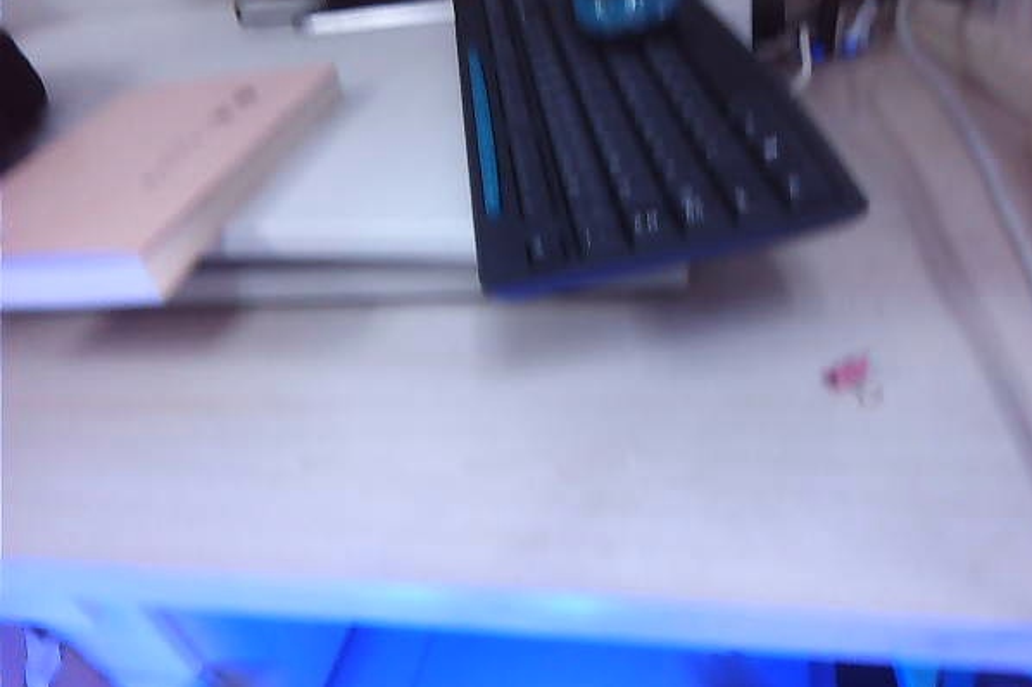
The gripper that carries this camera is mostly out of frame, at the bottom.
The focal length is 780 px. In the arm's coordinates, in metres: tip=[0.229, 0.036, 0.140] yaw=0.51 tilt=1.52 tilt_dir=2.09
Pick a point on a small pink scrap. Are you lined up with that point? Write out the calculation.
Small pink scrap: at (846, 375)
Spot straight below the gripper: below the picture
Offset right in the picture ≈ 0.100 m
Offset up in the picture ≈ 0.205 m
Picture right, in the arm's axes = (cos(yaw), sin(yaw)) = (cos(0.51), sin(0.51)) = (0.873, 0.488)
Picture up, in the arm's axes = (-sin(yaw), cos(yaw)) = (-0.488, 0.873)
Move = offset right × picture right + offset up × picture up = 0.100 × (0.873, 0.488) + 0.205 × (-0.488, 0.873) = (-0.013, 0.228) m
Goal = tip + move = (0.229, 0.036) + (-0.013, 0.228) = (0.216, 0.264) m
Distance to move = √((-0.013)² + 0.228²) = 0.228 m
Lined up (within 0.02 m)? 0.228 ≥ 0.02, so no
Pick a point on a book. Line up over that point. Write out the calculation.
Book: at (157, 159)
Spot straight below the gripper: below the picture
Offset right in the picture ≈ -0.223 m
Offset up in the picture ≈ 0.346 m
Picture right, in the arm's axes = (cos(yaw), sin(yaw)) = (cos(0.51), sin(0.51)) = (0.873, 0.488)
Picture up, in the arm's axes = (-sin(yaw), cos(yaw)) = (-0.488, 0.873)
Move = offset right × picture right + offset up × picture up = -0.223 × (0.873, 0.488) + 0.346 × (-0.488, 0.873) = (-0.364, 0.193) m
Goal = tip + move = (0.229, 0.036) + (-0.364, 0.193) = (-0.135, 0.229) m
Distance to move = √((-0.364)² + 0.193²) = 0.412 m
Lined up to begin with (within 0.02 m)? 0.412 ≥ 0.02, so no
